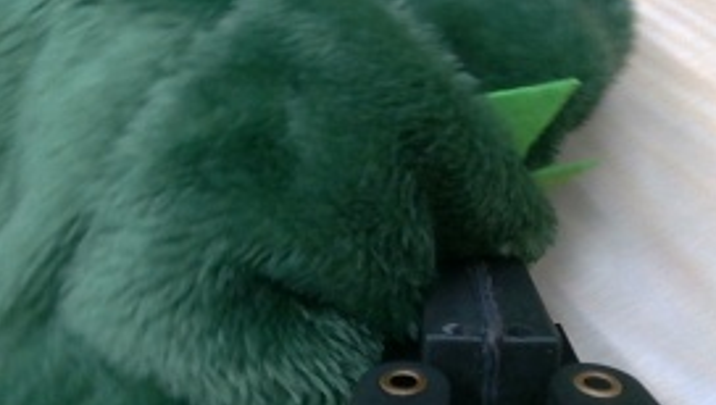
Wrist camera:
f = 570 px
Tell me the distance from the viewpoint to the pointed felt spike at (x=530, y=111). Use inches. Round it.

4 inches

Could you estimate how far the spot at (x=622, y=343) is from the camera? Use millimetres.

110 millimetres

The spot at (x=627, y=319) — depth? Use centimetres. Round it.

11 centimetres

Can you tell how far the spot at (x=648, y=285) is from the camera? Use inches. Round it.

5 inches

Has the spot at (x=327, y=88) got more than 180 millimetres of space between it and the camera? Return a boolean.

False

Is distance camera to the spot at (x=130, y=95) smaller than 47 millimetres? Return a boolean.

False

